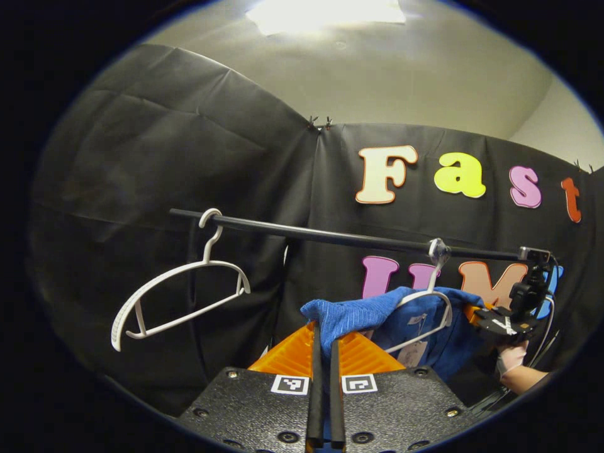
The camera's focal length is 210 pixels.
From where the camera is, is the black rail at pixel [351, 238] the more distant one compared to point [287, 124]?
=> Nope.
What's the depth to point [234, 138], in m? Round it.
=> I'd say 0.61 metres.
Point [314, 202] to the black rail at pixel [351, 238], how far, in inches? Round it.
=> About 28 inches apart.
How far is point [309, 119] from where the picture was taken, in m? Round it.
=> Maybe 1.04 metres.
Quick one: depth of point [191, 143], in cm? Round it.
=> About 48 centimetres.
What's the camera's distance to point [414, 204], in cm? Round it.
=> About 68 centimetres from the camera.
